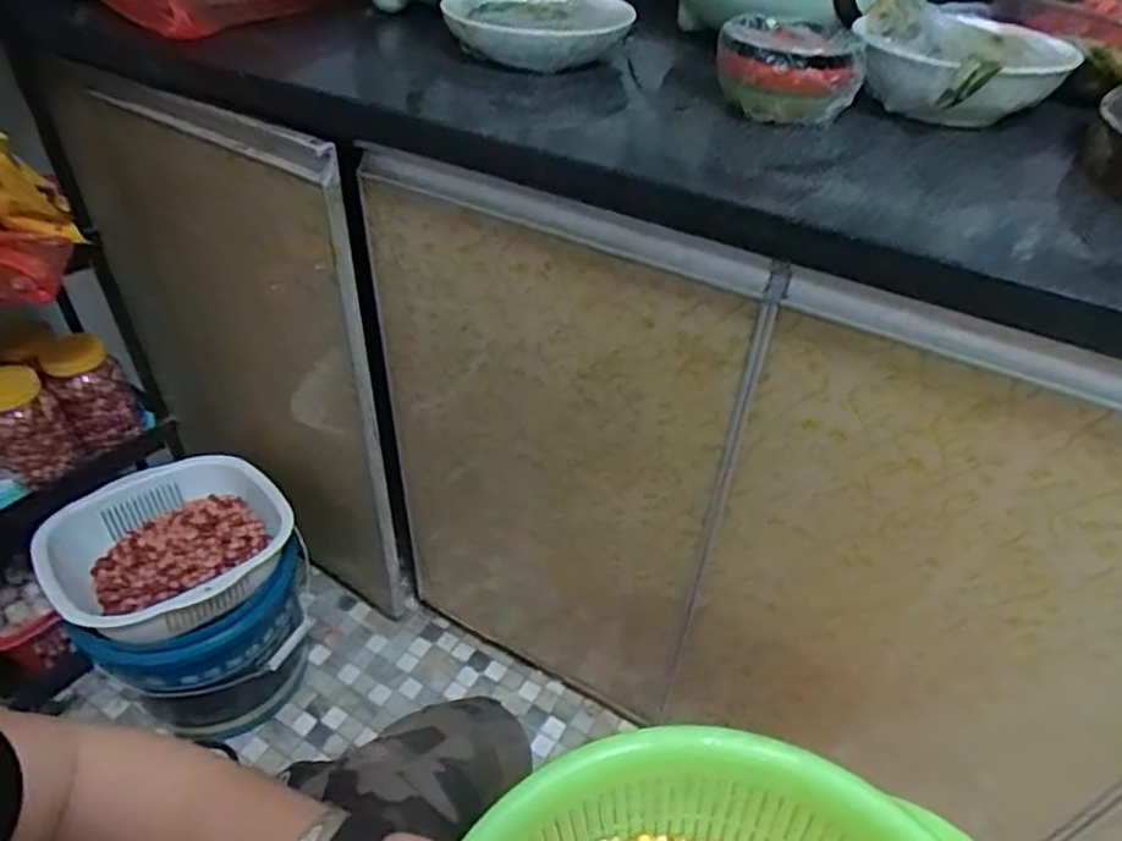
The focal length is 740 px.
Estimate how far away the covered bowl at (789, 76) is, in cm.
61.6
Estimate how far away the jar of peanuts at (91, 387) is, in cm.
97.2
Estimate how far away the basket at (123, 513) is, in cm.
92.9
